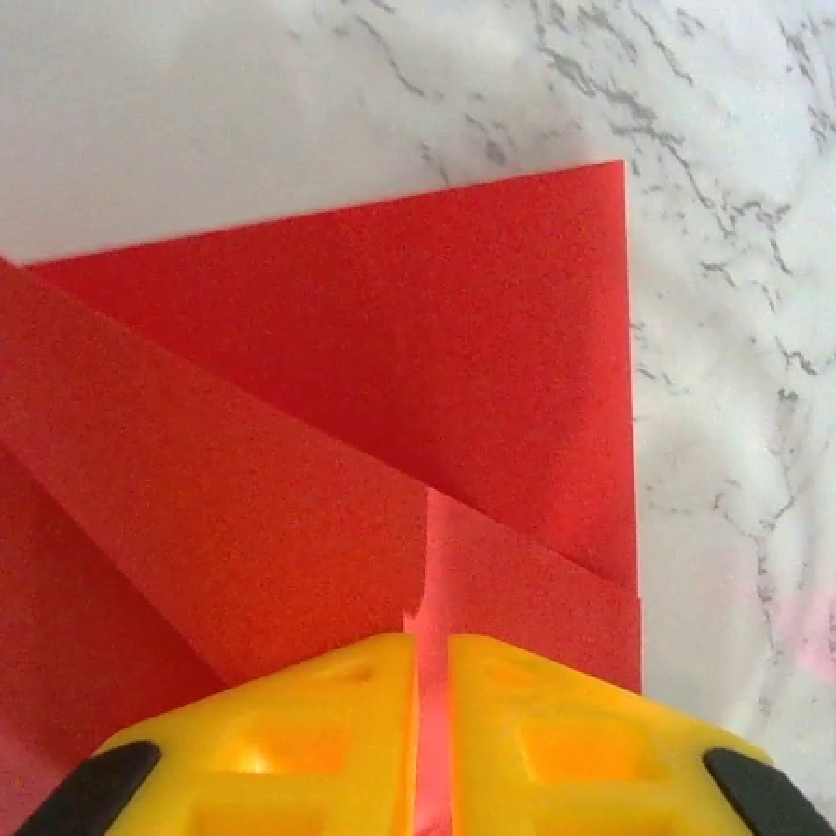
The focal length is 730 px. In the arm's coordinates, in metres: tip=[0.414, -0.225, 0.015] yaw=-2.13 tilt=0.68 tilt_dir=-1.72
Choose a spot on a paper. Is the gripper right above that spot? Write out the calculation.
Paper: at (392, 336)
Where the gripper would land: (432, 672)
Error right in the image ≈ -0.006 m
Error up in the image ≈ 0.043 m
Image right, in the arm's axes = (cos(yaw), sin(yaw)) = (cos(-2.13), sin(-2.13)) = (-0.531, -0.848)
Image up, in the arm's axes = (-sin(yaw), cos(yaw)) = (0.848, -0.531)
Move = error right × image right + error up × image up = -0.006 × (-0.531, -0.848) + 0.043 × (0.848, -0.531) = (0.040, -0.018) m
Goal = tip + move = (0.414, -0.225) + (0.040, -0.018) = (0.454, -0.243) m
Length of the move = √(0.040² + (-0.018)²) = 0.044 m
Lined up (within 0.02 m)? 0.044 ≥ 0.02, so no
